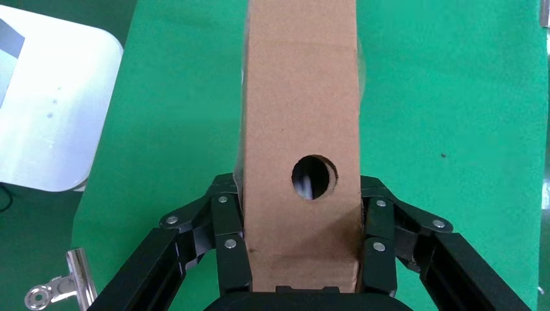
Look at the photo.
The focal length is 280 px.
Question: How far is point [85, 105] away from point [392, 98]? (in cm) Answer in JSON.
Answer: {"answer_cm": 41.1}

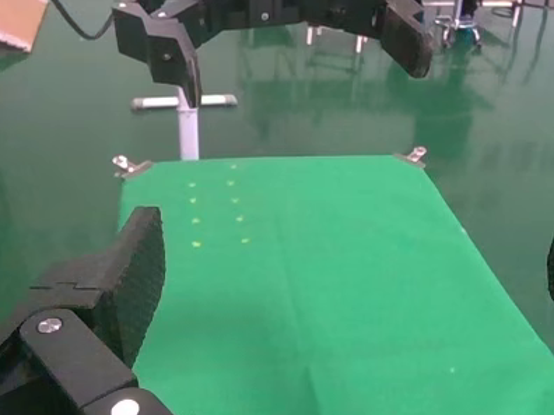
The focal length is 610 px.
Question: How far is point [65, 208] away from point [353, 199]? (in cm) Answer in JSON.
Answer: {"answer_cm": 128.1}

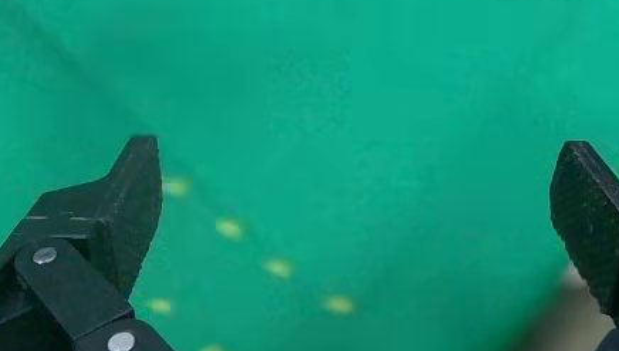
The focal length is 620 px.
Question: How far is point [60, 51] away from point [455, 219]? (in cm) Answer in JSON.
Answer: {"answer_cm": 36.0}

